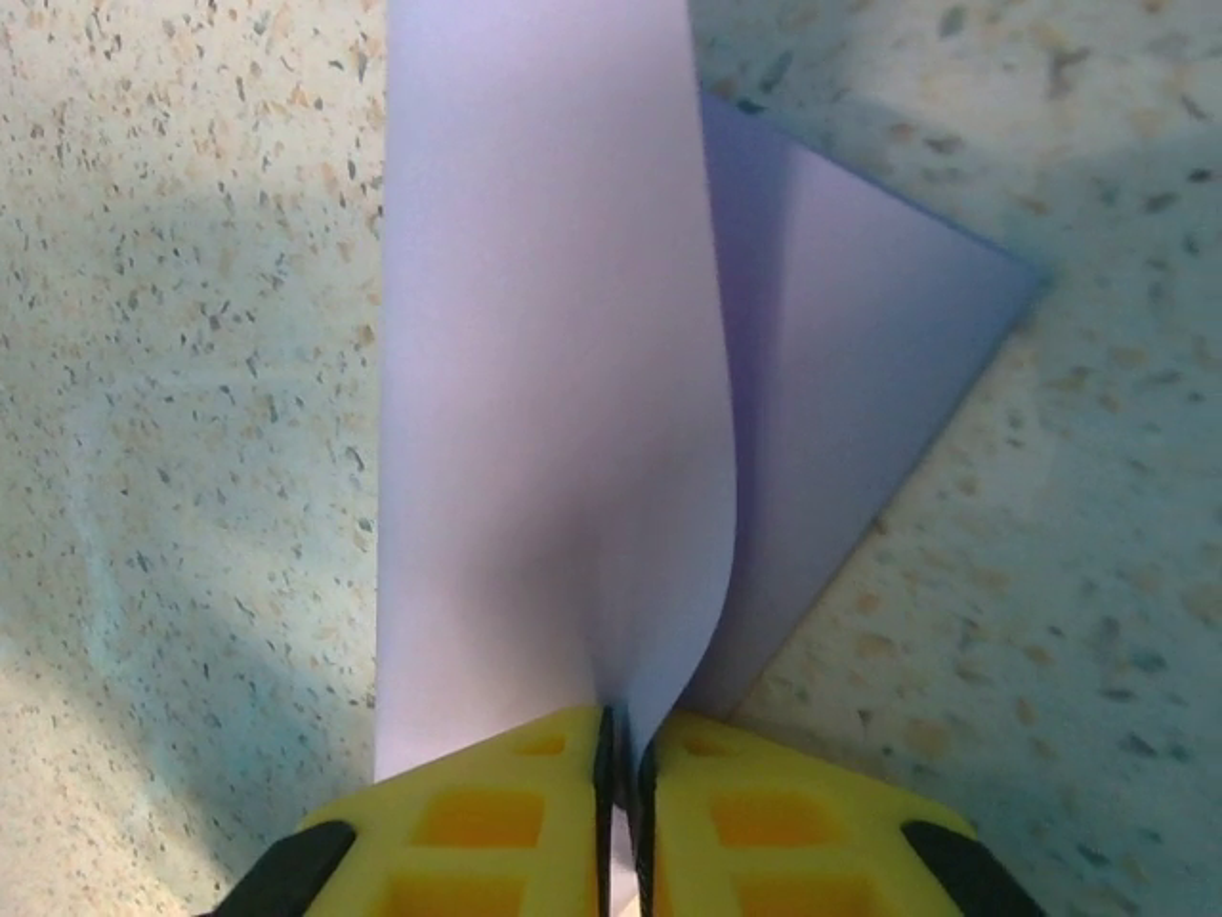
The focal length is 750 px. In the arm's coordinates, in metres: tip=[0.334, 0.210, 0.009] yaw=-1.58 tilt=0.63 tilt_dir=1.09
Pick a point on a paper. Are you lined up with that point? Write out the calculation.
Paper: pixel (543, 363)
Going straight down, the gripper lands at: (636, 734)
Offset right in the image ≈ -0.008 m
Offset up in the image ≈ 0.047 m
Image right, in the arm's axes = (cos(yaw), sin(yaw)) = (cos(-1.58), sin(-1.58)) = (-0.009, -1.000)
Image up, in the arm's axes = (-sin(yaw), cos(yaw)) = (1.000, -0.009)
Move = offset right · image right + offset up · image up = -0.008 · (-0.009, -1.000) + 0.047 · (1.000, -0.009) = (0.047, 0.008) m
Target = tip + move = (0.334, 0.210) + (0.047, 0.008) = (0.381, 0.218) m
Distance to move = √(0.047² + 0.008²) = 0.048 m
Lined up (within 0.02 m)? 0.048 ≥ 0.02, so no
